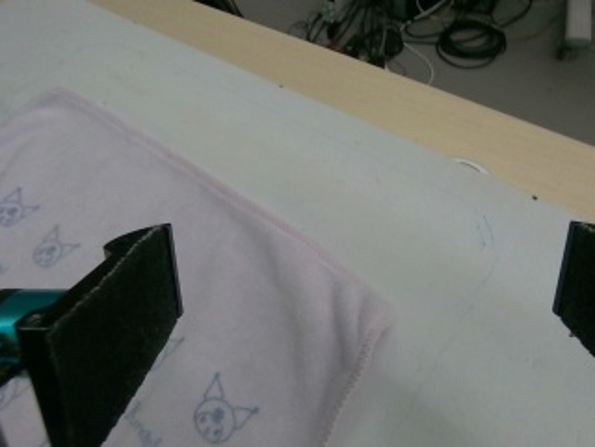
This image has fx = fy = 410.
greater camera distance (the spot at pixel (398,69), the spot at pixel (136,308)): spot at pixel (398,69)
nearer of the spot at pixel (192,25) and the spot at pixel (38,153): spot at pixel (38,153)
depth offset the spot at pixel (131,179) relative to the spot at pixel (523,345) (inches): 4.0
